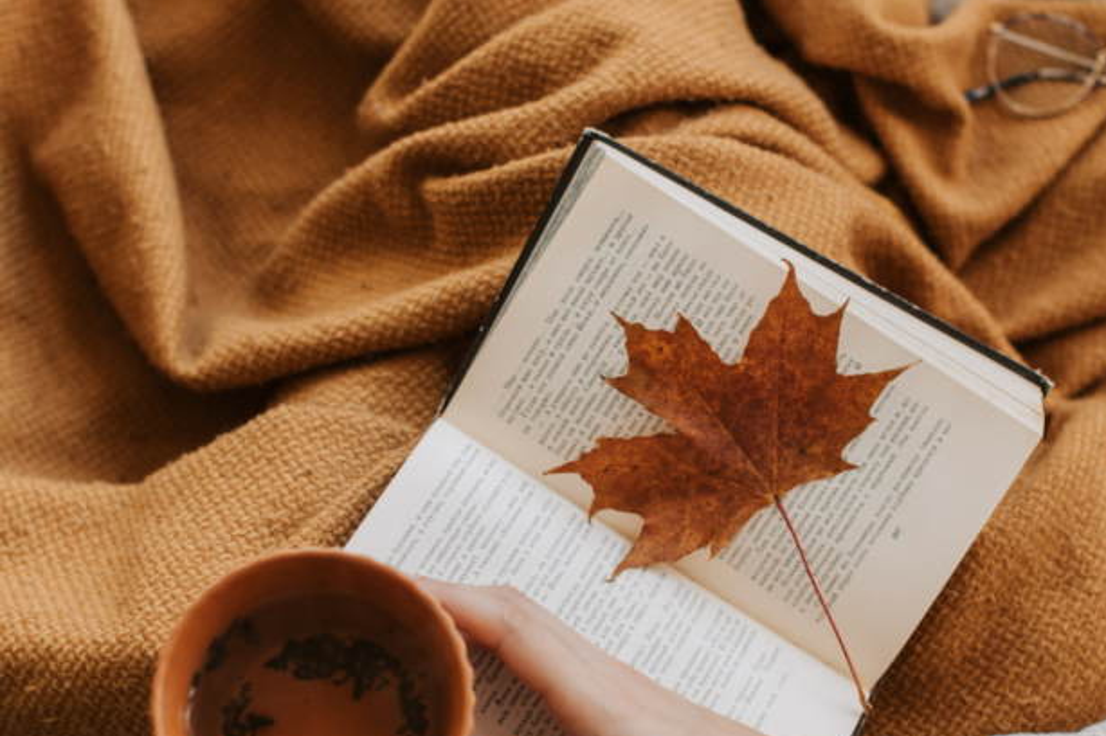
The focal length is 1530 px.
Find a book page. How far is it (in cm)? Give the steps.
Position in the image: (723, 301)
Endpoints: (530, 269), (955, 562)
Apparent size = √((955 − 530)² + (562 − 269)²) = 516 px
Physical size ≈ 16.9 cm
Distance from the camera = focal length × physical size / apparent size = 1530 × 16.9 / 516 = 50.1 cm
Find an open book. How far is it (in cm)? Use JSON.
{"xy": [755, 582], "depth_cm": 49.7}
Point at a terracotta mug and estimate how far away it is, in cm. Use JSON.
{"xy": [310, 708], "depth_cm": 43.2}
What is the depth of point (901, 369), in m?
0.488
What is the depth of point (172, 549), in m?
0.503
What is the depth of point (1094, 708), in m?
0.528
